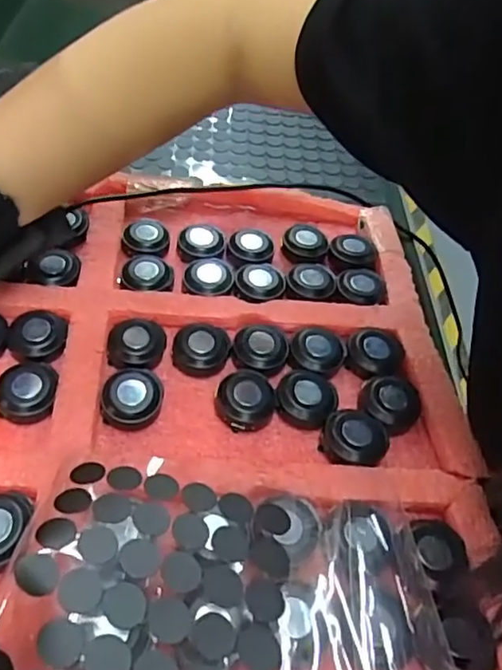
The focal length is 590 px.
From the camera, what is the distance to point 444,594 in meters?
0.26

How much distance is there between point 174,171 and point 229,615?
0.32m

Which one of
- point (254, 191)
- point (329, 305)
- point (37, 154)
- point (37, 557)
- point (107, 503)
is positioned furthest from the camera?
point (254, 191)

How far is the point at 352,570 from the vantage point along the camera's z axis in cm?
25.8

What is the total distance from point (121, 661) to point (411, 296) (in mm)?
250

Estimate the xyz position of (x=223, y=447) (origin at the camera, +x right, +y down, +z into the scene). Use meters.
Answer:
(-0.014, 0.053, 0.290)

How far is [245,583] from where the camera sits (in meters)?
0.21

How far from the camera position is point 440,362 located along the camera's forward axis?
1.072 feet

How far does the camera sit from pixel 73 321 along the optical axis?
1.015ft

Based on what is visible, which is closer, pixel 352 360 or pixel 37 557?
pixel 37 557

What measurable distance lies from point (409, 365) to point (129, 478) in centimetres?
16.5

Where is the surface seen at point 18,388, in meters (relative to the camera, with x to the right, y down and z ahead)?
(-0.111, 0.025, 0.277)

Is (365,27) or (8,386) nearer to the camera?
(365,27)

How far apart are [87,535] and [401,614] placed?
129mm

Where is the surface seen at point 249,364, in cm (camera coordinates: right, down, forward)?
(-0.1, 1.4, 31.0)

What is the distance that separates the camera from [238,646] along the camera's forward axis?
0.647 feet

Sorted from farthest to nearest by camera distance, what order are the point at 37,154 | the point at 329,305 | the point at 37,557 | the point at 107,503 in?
the point at 329,305 > the point at 37,154 > the point at 107,503 > the point at 37,557

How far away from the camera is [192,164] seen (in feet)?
1.45

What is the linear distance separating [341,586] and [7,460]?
5.85 inches

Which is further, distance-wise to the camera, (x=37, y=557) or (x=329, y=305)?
(x=329, y=305)

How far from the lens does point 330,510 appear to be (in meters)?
0.27

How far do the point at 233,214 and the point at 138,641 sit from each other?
0.888 feet

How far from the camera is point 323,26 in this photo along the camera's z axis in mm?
226
